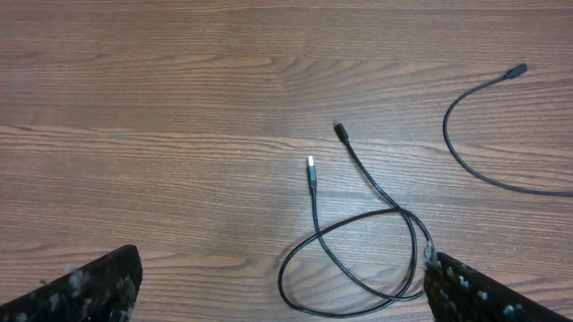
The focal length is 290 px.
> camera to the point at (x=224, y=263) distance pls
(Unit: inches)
The point at (x=224, y=263) sits about 14.5 in away.
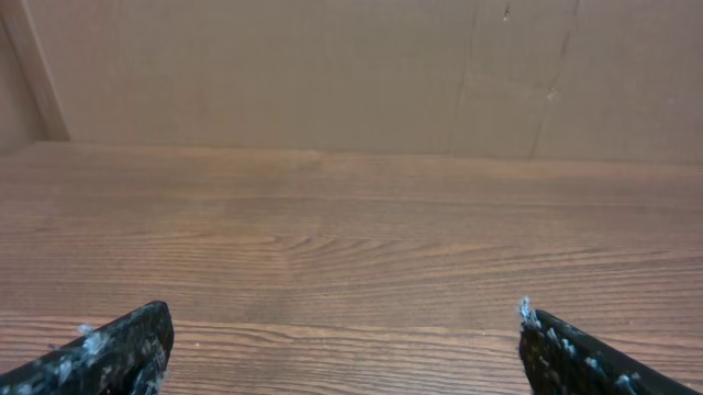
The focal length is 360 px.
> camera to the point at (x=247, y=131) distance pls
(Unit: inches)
The point at (x=247, y=131) sits about 24.2 in away.
